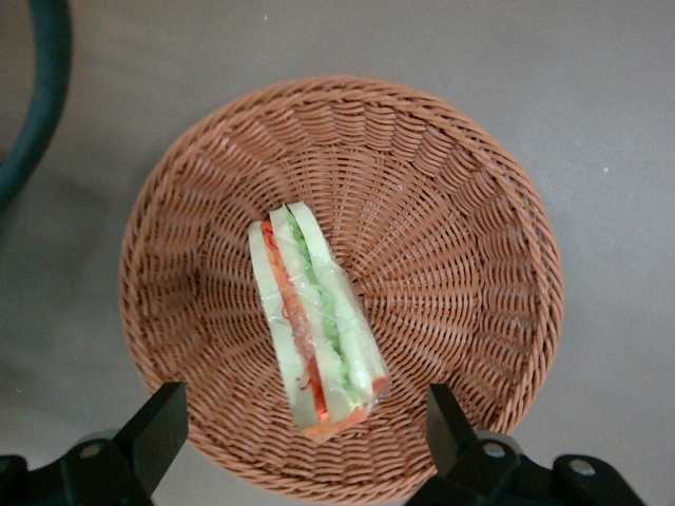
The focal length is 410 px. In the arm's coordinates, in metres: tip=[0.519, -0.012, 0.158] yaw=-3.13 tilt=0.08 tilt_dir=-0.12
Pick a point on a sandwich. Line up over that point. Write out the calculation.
Sandwich: at (313, 322)
Going straight down, the gripper lands at: (324, 343)
Error right in the image ~ -0.008 m
Error up in the image ~ 0.008 m
Image right, in the arm's axes = (cos(yaw), sin(yaw)) = (cos(-3.13), sin(-3.13)) = (-1.000, -0.012)
Image up, in the arm's axes = (-sin(yaw), cos(yaw)) = (0.012, -1.000)
Move = error right * image right + error up * image up = -0.008 * (-1.000, -0.012) + 0.008 * (0.012, -1.000) = (0.008, -0.008) m
New position = tip + move = (0.519, -0.012) + (0.008, -0.008) = (0.527, -0.020) m
Length of the move = sqrt(0.008**2 + (-0.008)**2) = 0.011 m
Already lined up (within 0.02 m)? 0.011 < 0.02, so yes
